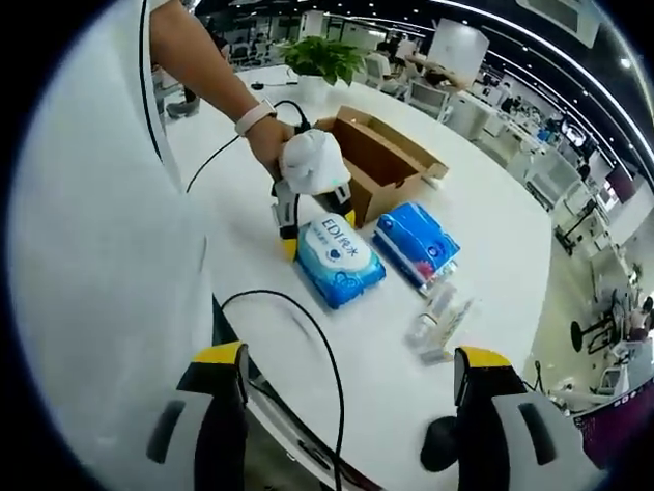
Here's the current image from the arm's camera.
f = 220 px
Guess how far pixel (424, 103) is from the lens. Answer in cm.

190.3

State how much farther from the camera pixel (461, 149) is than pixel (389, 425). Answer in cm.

52.0

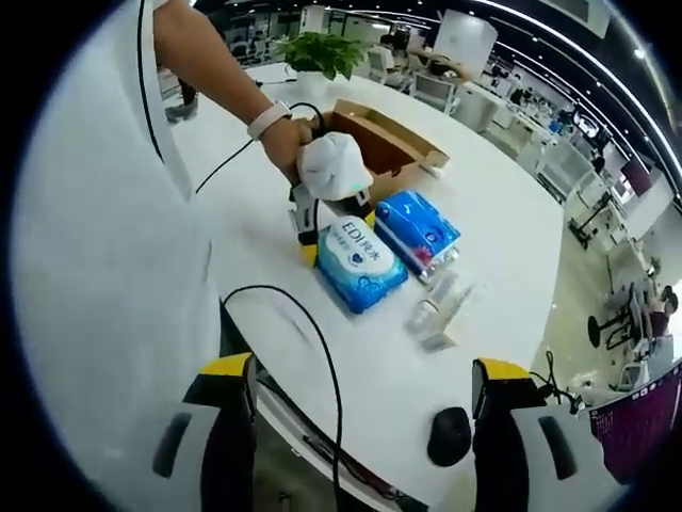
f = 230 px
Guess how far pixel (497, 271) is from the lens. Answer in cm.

41.6

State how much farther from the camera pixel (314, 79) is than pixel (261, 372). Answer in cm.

43.0

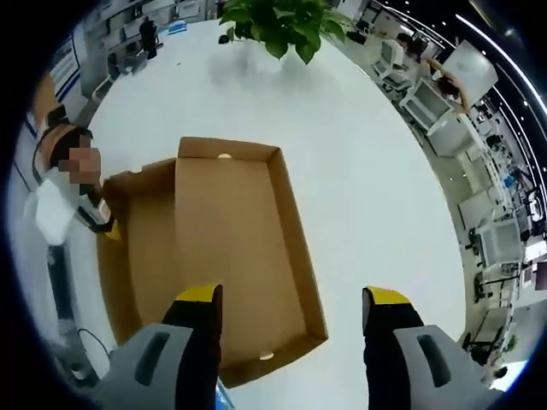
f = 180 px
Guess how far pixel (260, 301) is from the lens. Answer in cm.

21.1

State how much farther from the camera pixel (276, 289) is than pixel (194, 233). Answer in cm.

3.3

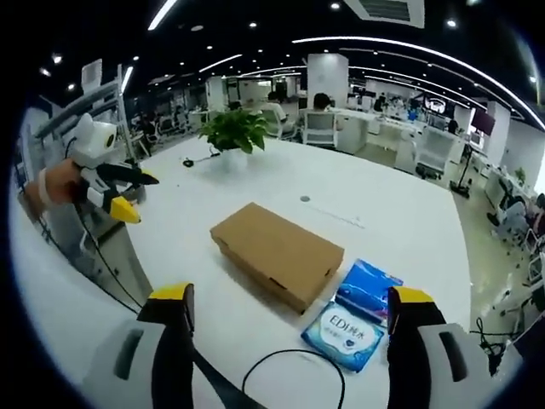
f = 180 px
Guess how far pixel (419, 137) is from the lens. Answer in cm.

204.7

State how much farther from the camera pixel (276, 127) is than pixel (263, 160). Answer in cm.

166.3

